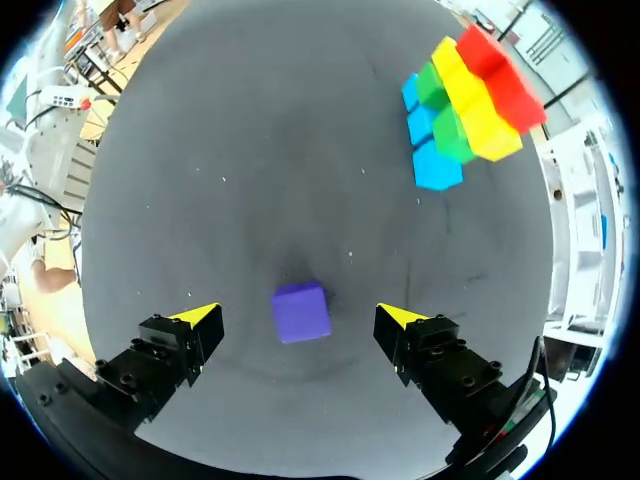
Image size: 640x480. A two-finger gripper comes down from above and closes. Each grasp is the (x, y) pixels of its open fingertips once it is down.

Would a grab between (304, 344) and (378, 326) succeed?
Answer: No

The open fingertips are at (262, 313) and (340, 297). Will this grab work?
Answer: Yes

